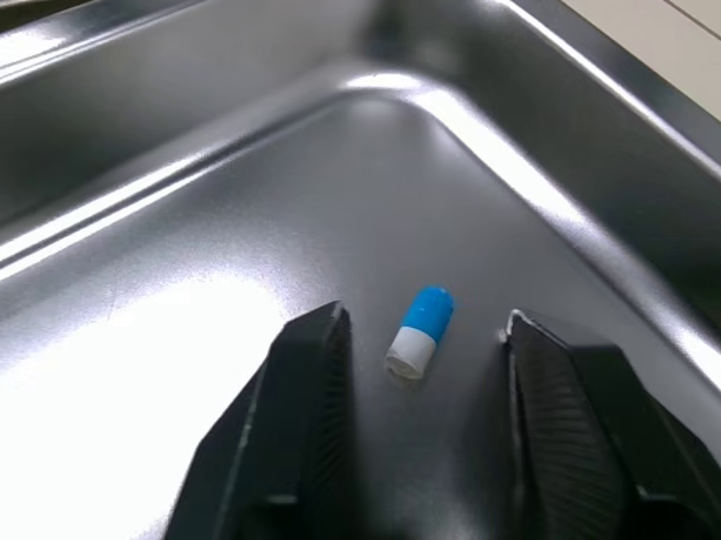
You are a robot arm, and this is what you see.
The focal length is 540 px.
Query: Is the spot at x=559, y=258 nearer the camera than the spot at x=709, y=32, or is it the reverse?
A. the spot at x=559, y=258
B. the spot at x=709, y=32
Result: A.
Query: Is it the case that the spot at x=354, y=143 is closer to the camera than the spot at x=241, y=419?
A. Yes
B. No
Result: B.
Query: What's the distance to the spot at x=524, y=72 from the camera position?
A. 114 mm
B. 76 mm
Result: A.
Query: camera to the spot at x=614, y=102 distance pls
A. 392 mm
B. 202 mm
C. 762 mm
D. 104 mm
Result: D.
Query: Estimate depth: the spot at x=97, y=471.
A. 88 mm
B. 402 mm
C. 188 mm
D. 41 mm
Result: A.
Query: Could you work out the distance between the spot at x=524, y=72 and the spot at x=709, y=32?
A. 39 mm
B. 85 mm
Result: B.
Query: Checking: how far is the spot at x=241, y=419 from the spot at x=559, y=258?
A. 16 mm
B. 77 mm
C. 35 mm
Result: B.
